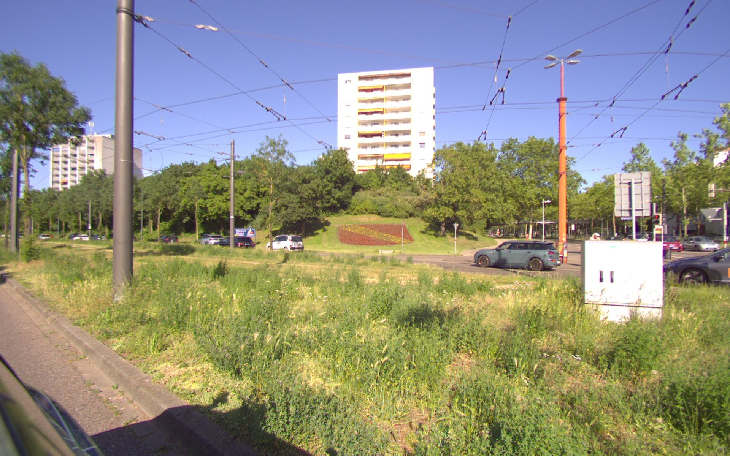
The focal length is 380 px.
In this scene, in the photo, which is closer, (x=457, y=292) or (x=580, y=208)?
(x=457, y=292)

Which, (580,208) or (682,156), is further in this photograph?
(580,208)

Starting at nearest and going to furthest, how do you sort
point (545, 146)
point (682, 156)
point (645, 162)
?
point (682, 156) → point (645, 162) → point (545, 146)

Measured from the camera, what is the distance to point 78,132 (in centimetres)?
1550

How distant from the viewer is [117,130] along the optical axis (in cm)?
708

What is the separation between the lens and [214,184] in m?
51.8

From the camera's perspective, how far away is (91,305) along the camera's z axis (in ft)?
20.7

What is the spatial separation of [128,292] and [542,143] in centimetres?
7475

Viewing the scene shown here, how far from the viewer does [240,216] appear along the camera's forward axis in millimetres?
53614

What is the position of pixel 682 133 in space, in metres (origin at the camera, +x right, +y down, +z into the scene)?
(37.99, -10.69, 44.57)

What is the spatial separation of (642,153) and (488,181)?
957 inches

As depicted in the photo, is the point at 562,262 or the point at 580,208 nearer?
the point at 562,262

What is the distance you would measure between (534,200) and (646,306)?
66406 mm

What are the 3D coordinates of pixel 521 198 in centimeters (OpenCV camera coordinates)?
(3356, -570, 7857)

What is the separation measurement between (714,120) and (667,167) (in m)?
9.62

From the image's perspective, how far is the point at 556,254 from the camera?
17663mm

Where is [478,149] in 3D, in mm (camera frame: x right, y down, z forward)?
(23020, -14460, 73482)

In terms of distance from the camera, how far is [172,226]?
71.0 meters

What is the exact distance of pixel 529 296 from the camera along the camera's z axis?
352 inches

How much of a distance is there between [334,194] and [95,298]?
47909mm

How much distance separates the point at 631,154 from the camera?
54.4m

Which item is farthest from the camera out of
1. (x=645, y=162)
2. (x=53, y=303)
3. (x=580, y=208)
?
(x=580, y=208)

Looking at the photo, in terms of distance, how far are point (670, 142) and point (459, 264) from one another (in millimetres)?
39843
